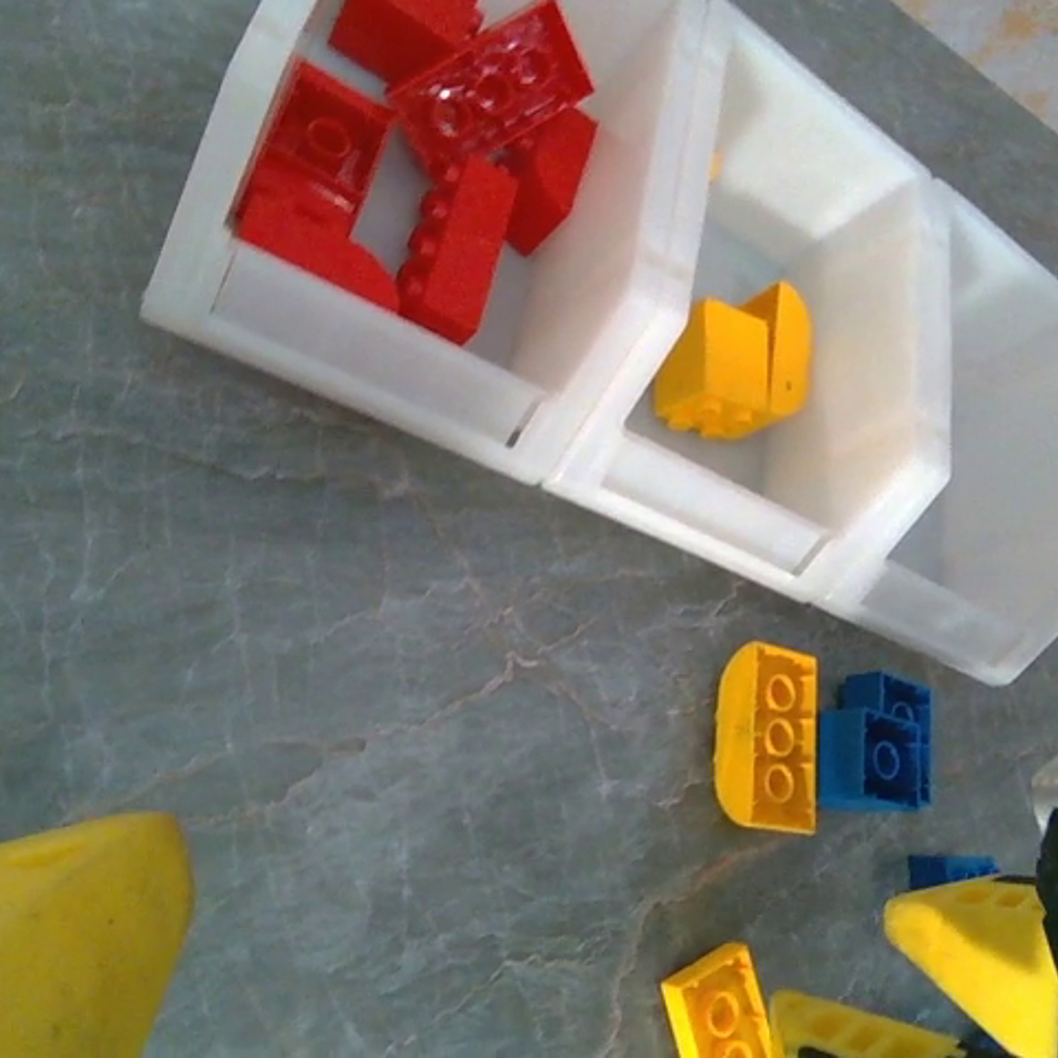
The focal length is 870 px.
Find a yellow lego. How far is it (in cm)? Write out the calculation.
Position in the image: (768, 704)
Edges: (765, 644), (765, 827)
Apparent size = 827 - 644 = 183 px
Physical size: about 6.4 cm
Depth = focal length * physical size / apparent size = 870 * 6.4 / 183 = 30.4 cm
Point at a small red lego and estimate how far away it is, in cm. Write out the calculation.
Position in the image: (448, 274)
Edges: (416, 233), (496, 258)
Apparent size = sqrt((496 - 416)^2 + (258 - 233)^2) = 84 px
Physical size: about 2.7 cm
Depth = focal length * physical size / apparent size = 870 * 2.7 / 84 = 28.0 cm
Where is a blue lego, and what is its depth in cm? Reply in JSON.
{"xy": [876, 739], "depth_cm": 32.2}
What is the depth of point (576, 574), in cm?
30.5
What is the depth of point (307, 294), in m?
0.227
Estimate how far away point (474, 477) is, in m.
0.293
